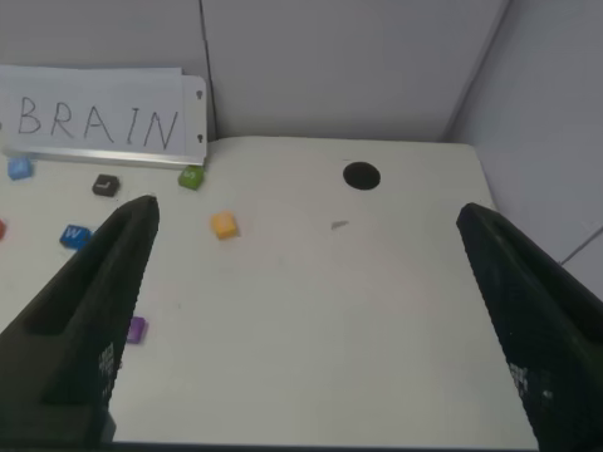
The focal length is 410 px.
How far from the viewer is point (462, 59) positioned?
0.631 m

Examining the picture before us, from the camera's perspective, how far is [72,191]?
1.969 feet

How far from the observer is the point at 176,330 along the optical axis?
0.492 m

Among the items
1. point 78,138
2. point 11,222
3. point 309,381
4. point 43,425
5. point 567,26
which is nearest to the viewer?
point 43,425

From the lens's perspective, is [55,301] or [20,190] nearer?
[55,301]

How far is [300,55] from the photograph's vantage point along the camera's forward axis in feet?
1.983

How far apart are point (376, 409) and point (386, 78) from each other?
1.573ft

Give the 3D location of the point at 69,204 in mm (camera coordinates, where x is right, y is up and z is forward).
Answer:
(-347, 33, 586)

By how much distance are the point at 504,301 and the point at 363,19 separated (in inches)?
21.81

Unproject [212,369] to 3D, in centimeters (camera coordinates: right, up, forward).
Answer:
(-10.4, -16.8, 46.8)

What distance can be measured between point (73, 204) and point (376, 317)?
18.26 inches

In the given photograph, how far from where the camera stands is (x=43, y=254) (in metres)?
0.536

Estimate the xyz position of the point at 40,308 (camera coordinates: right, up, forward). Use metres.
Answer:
(-0.053, -0.017, 0.078)

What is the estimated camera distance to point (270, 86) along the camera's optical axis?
643mm

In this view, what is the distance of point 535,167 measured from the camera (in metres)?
0.566

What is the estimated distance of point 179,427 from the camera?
16.95 inches

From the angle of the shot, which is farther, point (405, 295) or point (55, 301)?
point (405, 295)

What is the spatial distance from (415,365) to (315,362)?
11.8cm

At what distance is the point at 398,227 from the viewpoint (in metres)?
0.603

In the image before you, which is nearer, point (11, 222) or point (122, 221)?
point (122, 221)

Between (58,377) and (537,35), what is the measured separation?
2.166 feet

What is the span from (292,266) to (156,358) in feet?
0.677

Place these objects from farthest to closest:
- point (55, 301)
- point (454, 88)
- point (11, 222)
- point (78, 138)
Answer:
point (454, 88), point (78, 138), point (11, 222), point (55, 301)
